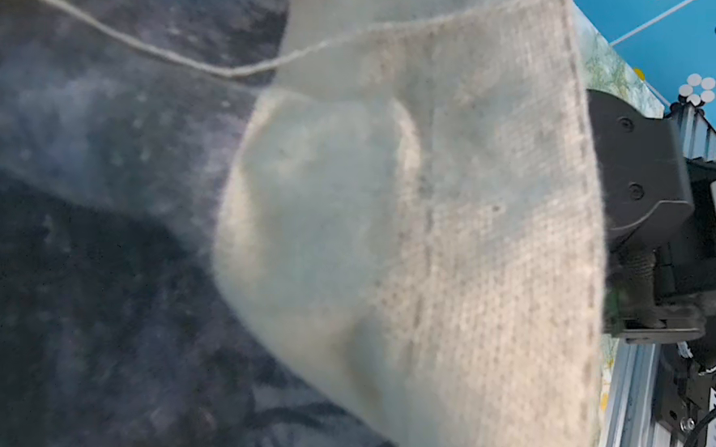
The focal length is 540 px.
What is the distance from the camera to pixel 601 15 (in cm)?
62.9

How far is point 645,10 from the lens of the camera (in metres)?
0.597

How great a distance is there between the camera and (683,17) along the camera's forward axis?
58.0 centimetres

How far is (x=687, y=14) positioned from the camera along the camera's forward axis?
576 millimetres

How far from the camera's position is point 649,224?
0.193m
